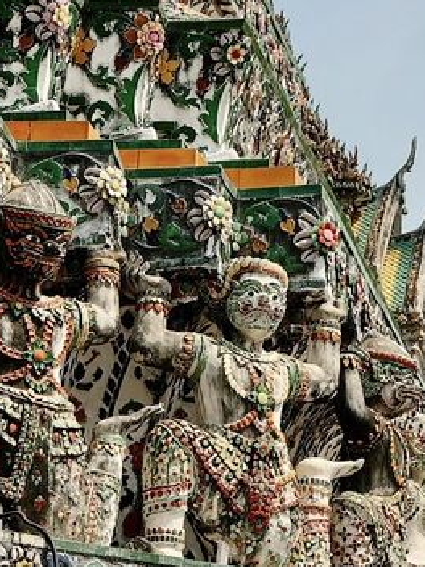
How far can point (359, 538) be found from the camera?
1412cm

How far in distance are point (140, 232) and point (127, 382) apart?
81 centimetres

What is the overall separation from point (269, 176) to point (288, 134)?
4.95 metres

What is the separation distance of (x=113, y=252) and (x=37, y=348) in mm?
927

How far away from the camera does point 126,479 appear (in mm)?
13529

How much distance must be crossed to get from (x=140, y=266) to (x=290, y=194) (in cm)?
125

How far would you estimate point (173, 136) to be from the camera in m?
15.4

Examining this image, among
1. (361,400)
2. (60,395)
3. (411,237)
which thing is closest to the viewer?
(60,395)

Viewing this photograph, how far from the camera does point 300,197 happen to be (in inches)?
567

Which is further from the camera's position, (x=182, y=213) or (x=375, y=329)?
(x=375, y=329)

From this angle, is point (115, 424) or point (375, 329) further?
point (375, 329)

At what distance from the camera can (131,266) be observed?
532 inches

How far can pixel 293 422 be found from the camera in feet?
47.5

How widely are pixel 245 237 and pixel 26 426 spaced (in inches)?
98.1

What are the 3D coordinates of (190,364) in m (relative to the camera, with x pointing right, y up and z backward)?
(-0.11, -0.41, -13.12)

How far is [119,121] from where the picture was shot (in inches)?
590

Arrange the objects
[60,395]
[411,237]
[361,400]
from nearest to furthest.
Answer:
1. [60,395]
2. [361,400]
3. [411,237]

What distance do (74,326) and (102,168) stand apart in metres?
1.05

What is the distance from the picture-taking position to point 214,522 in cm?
1279

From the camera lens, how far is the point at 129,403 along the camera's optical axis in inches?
545

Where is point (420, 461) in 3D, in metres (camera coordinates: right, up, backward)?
(1.29, -1.10, -16.23)

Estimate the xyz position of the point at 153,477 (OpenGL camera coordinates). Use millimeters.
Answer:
(-284, -937, -12671)

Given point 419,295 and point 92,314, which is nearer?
point 92,314
